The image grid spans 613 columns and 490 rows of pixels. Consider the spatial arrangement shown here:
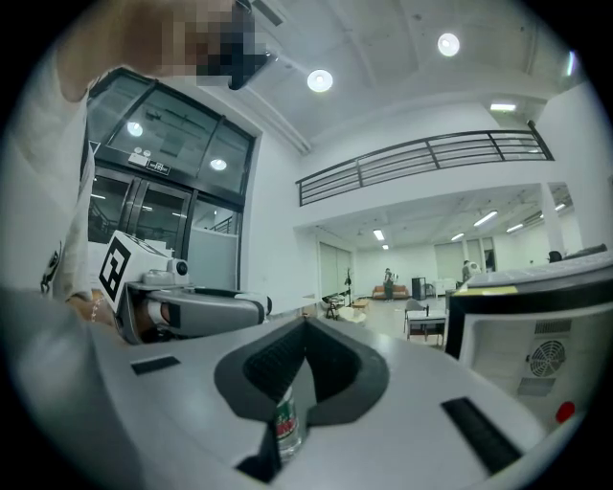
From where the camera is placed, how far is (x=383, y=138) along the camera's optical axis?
102.43 inches

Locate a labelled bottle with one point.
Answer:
(286,423)

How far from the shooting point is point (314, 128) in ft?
10.793

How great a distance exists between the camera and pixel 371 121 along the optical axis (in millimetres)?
2823

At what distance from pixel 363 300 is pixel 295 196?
4.283 m

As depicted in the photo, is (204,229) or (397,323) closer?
(204,229)

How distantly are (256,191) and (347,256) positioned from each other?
17.095 ft

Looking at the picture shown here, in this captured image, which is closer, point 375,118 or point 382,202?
point 382,202

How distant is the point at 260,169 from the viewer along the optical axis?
2.735 meters

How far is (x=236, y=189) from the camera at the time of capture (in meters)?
2.613

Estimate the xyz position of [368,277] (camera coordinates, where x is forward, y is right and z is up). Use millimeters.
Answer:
(6624, 2927, -1502)

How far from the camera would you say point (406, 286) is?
227.36 inches

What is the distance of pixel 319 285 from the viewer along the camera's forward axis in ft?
13.632

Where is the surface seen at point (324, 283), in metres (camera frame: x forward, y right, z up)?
(4.674, 0.538, -1.248)

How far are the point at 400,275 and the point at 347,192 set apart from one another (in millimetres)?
5373

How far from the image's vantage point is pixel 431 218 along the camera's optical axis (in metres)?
2.975

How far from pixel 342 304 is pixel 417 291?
385.4 centimetres

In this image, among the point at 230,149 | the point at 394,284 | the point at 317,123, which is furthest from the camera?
the point at 394,284
